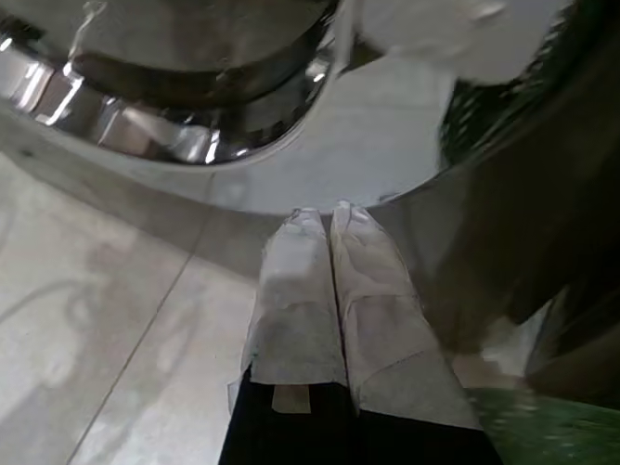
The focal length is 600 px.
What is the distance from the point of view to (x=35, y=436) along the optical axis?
0.711 meters

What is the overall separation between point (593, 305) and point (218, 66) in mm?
337

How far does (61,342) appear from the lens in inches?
29.77

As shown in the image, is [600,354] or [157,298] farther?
[157,298]

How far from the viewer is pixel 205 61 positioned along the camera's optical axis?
1.083 feet

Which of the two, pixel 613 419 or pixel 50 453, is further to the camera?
pixel 50 453

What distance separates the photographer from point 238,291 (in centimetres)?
77.0

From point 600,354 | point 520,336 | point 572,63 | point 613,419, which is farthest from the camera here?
point 520,336

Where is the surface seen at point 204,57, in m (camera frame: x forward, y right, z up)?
(0.326, -0.058, 0.096)

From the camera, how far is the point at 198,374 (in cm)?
73.1

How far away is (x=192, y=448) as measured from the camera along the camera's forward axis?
696 millimetres

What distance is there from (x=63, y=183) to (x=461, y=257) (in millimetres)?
567

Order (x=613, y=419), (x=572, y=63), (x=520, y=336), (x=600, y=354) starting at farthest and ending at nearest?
(x=520, y=336), (x=600, y=354), (x=613, y=419), (x=572, y=63)

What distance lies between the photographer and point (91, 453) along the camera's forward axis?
0.700m

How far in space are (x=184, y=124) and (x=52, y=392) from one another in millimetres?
500

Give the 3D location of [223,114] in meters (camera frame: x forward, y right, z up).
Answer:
(0.366, -0.054, 0.072)

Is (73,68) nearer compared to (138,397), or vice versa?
(73,68)

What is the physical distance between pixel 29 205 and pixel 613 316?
0.746 metres

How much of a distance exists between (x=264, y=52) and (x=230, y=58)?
27mm

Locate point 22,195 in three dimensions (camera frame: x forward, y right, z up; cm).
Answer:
(84.4, -41.7, 5.4)

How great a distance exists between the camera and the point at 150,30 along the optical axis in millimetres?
326

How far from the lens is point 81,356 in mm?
747

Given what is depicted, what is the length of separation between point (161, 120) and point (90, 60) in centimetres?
5.9
